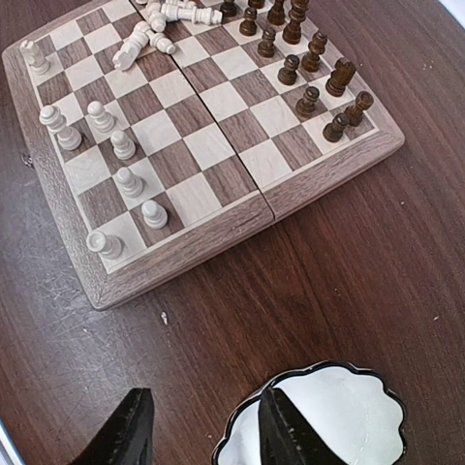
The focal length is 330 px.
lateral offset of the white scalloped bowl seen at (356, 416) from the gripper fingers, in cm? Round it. right: 11 centimeters
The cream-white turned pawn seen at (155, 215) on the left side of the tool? yes
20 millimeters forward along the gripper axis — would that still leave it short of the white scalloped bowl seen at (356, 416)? yes
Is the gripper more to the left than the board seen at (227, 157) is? yes
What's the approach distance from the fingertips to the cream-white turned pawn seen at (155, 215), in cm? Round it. 13 centimeters
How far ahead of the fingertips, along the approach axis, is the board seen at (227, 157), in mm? 174 millimeters
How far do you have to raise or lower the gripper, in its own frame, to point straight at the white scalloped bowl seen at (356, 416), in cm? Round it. down: 11 centimeters
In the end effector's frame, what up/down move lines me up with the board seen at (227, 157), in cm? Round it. up: 4 centimeters
